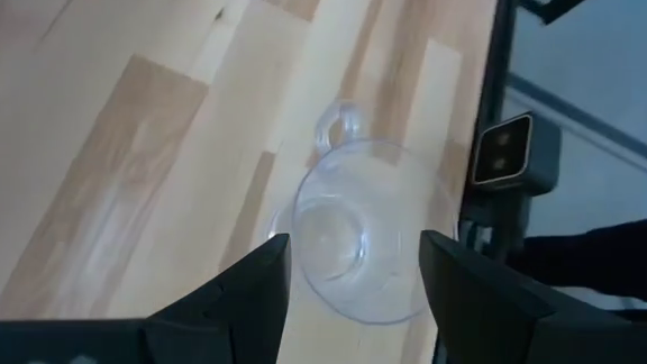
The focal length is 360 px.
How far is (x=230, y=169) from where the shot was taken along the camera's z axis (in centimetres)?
21.6

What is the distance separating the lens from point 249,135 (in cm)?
22.4

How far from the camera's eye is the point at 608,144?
1.638m

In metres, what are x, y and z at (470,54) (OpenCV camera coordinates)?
(0.119, -0.104, 0.297)

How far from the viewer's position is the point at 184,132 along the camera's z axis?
21.2 centimetres

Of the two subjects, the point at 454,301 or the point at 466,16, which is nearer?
the point at 454,301

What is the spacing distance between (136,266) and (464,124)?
0.792 feet

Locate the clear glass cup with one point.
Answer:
(367, 243)

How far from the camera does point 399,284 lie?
0.765ft

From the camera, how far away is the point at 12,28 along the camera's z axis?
195mm

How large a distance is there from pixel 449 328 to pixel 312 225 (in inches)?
5.59

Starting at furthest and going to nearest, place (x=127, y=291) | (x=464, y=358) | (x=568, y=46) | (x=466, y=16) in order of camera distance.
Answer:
(x=568, y=46), (x=466, y=16), (x=127, y=291), (x=464, y=358)

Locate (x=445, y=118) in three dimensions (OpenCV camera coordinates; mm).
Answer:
(91, -48, 274)

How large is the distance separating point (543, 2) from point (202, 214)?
65.0 cm

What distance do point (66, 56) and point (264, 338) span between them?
209 mm

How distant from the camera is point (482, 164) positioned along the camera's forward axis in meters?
0.254

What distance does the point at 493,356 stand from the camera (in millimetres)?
68

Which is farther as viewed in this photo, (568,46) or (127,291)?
(568,46)
